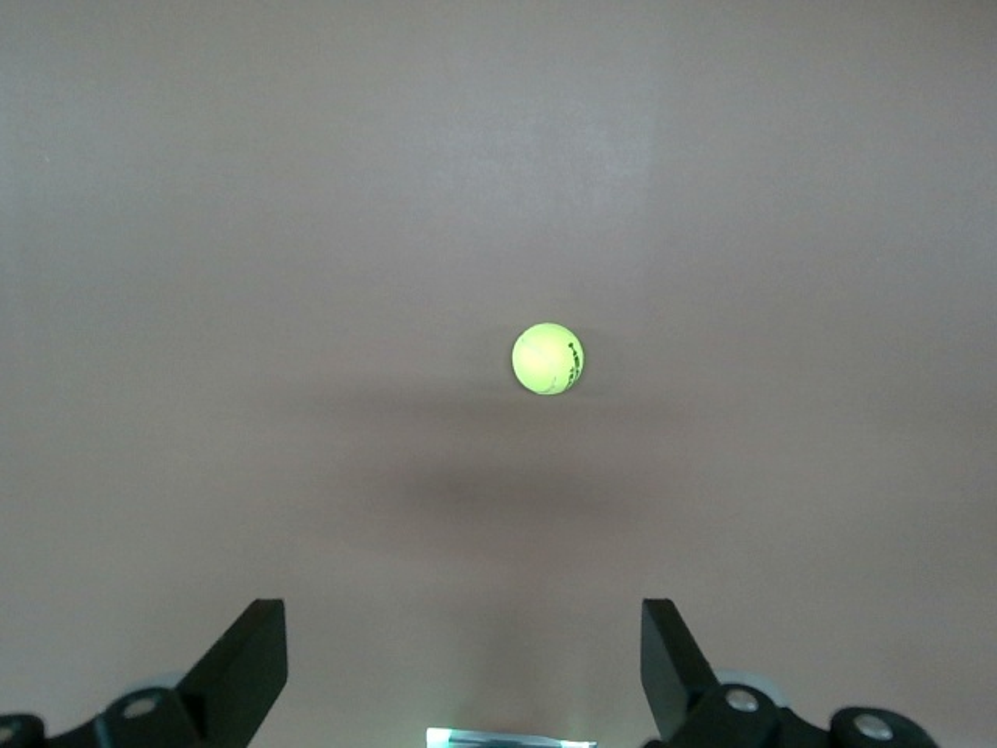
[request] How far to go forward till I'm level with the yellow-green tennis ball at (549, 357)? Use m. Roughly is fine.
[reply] 0.39
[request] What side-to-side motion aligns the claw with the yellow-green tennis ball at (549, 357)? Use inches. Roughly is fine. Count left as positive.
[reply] -2
